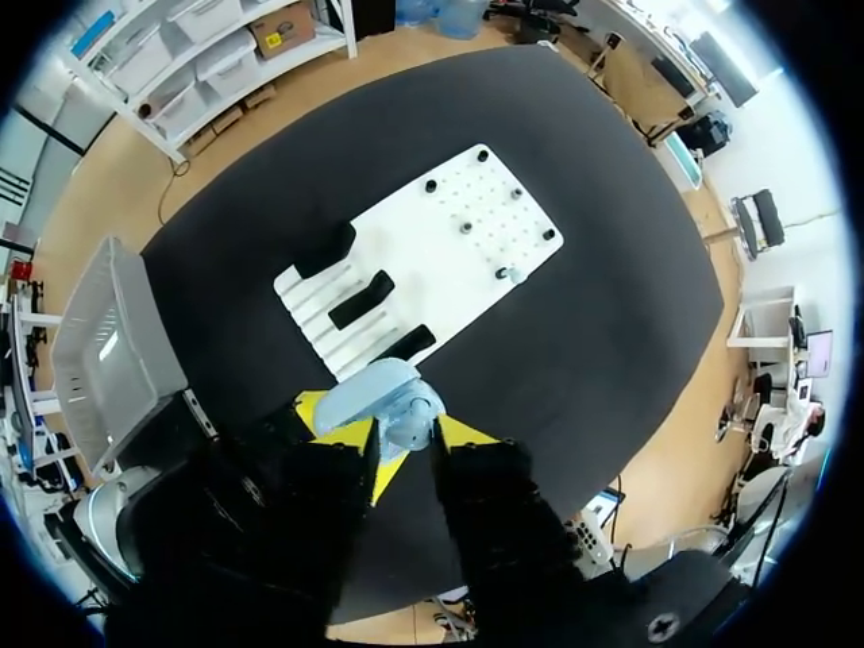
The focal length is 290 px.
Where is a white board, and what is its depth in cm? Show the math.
Pixel: (442, 266)
Edge pixels: (378, 204), (462, 328)
Apparent span = sqrt((462 - 378)**2 + (328 - 204)**2) = 150 px
True span ~ 15.8 cm
Depth = focal length * true span / apparent span = 290 * 15.8 / 150 = 30.5 cm
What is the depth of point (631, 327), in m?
0.305
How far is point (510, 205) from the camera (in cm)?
29.7
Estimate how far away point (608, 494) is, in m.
0.673
